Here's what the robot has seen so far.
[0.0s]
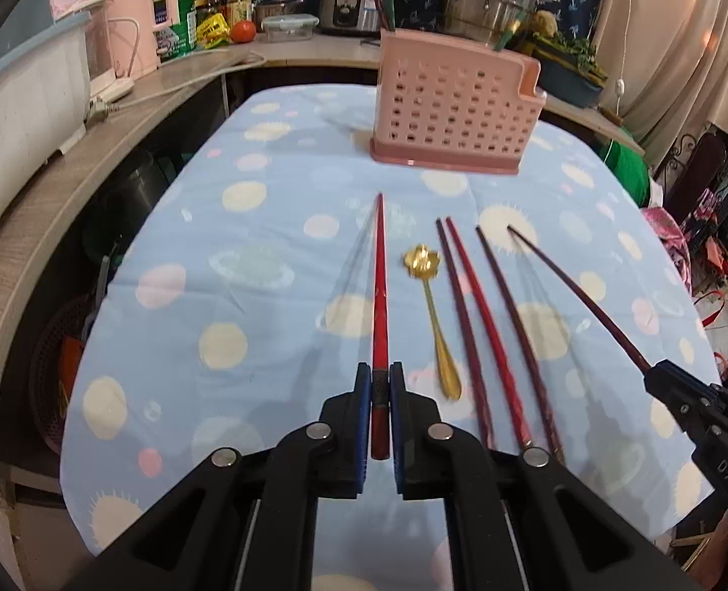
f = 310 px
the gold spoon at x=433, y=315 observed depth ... 21.3 cm
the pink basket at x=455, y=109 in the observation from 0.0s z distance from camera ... 26.4 cm
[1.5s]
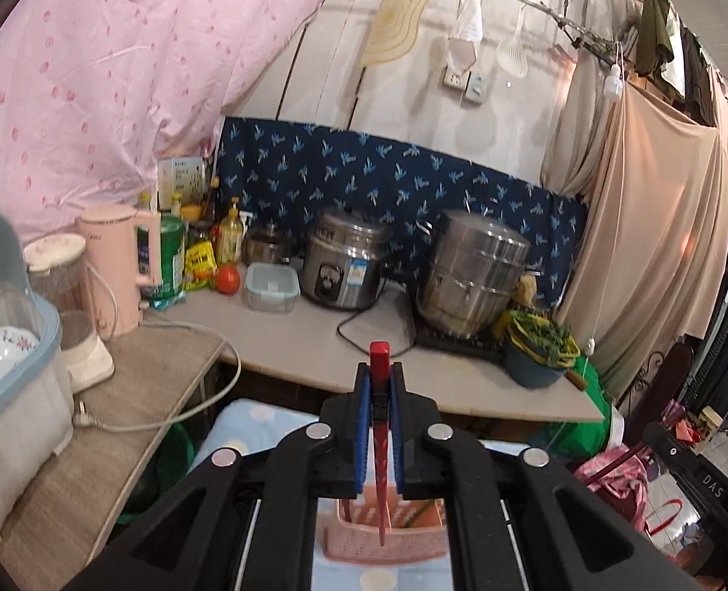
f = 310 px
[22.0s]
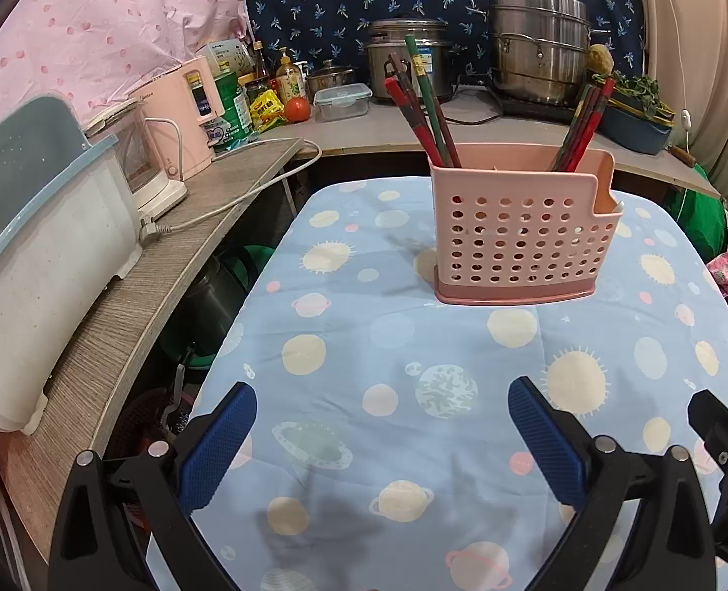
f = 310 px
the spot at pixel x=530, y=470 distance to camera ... 18.2 cm
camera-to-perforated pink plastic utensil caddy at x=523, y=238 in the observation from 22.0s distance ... 23.4 cm
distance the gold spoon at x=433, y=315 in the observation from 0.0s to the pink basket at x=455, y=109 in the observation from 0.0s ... 21.4 cm
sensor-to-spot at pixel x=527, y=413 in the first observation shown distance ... 17.4 cm
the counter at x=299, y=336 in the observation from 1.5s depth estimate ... 74.8 cm
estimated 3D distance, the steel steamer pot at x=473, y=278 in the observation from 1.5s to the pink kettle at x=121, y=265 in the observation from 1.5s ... 80.7 cm
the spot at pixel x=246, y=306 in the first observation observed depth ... 20.7 cm
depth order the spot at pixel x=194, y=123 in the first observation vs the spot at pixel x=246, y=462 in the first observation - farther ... the spot at pixel x=194, y=123 in the first observation
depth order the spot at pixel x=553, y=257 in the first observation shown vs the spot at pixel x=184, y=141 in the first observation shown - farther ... the spot at pixel x=184, y=141 in the first observation shown
